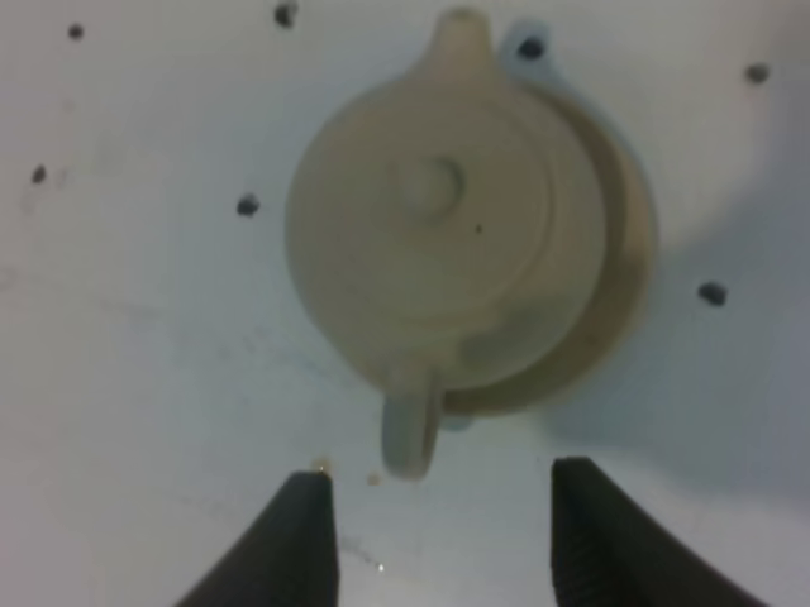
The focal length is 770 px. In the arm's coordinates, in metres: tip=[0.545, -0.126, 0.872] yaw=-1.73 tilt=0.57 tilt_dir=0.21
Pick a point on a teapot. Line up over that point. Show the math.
Teapot: pixel (443, 228)
Going straight down, the gripper lands at: (490, 450)
Gap right in the image ≈ -0.005 m
Gap up in the image ≈ 0.056 m
Image right, in the arm's axes = (cos(yaw), sin(yaw)) = (cos(-1.73), sin(-1.73)) = (-0.159, -0.987)
Image up, in the arm's axes = (-sin(yaw), cos(yaw)) = (0.987, -0.159)
Move = gap right × image right + gap up × image up = -0.005 × (-0.159, -0.987) + 0.056 × (0.987, -0.159) = (0.056, -0.004) m
Goal = tip + move = (0.545, -0.126) + (0.056, -0.004) = (0.601, -0.130) m
Length of the move = √(0.056² + (-0.004)²) = 0.056 m
Lined up already (within 0.02 m)? 0.056 ≥ 0.02, so no
